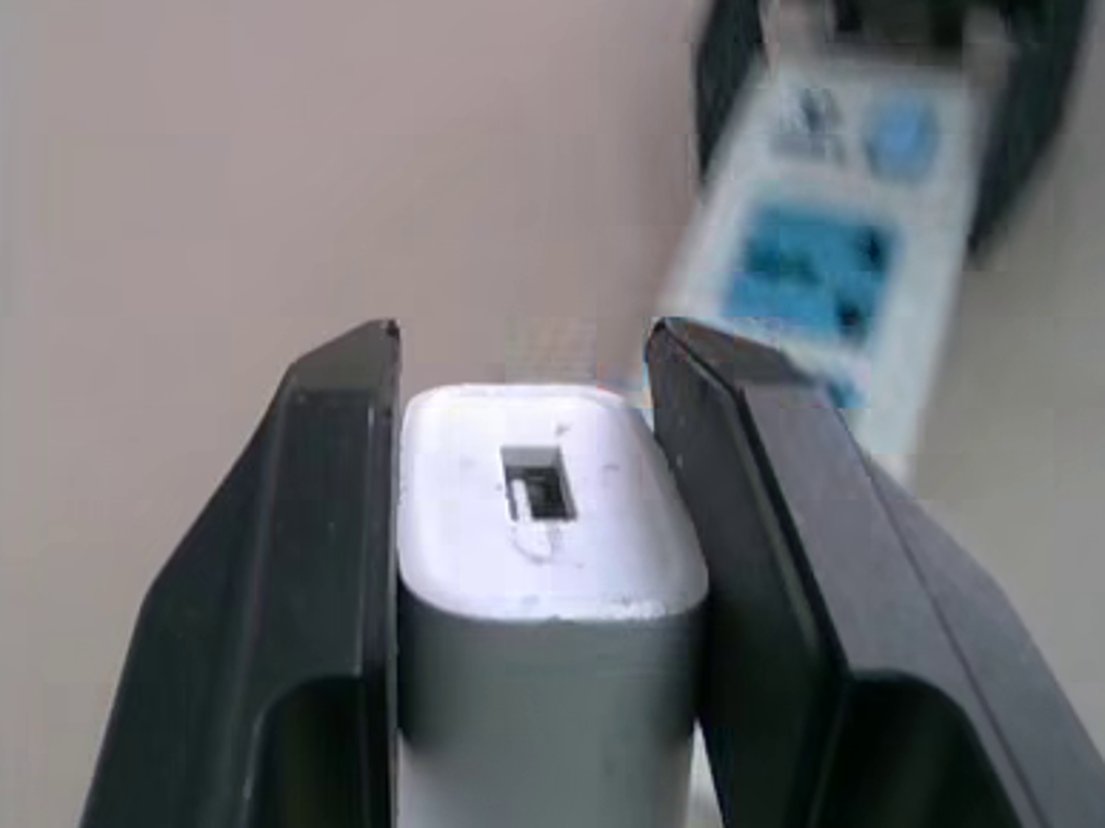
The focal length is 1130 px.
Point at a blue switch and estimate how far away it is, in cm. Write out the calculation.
Position in the image: (906, 127)
Opposite edges: (866, 138), (937, 138)
Apparent size = 937 - 866 = 71 px
Actual size ≈ 1.6 cm
Depth = focal length * actual size / apparent size = 1130 * 1.6 / 71 = 25.5 cm
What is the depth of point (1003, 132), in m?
0.246
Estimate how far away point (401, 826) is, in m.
0.080
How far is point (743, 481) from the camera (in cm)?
7.3
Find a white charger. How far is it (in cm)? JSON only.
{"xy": [543, 529], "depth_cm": 7.8}
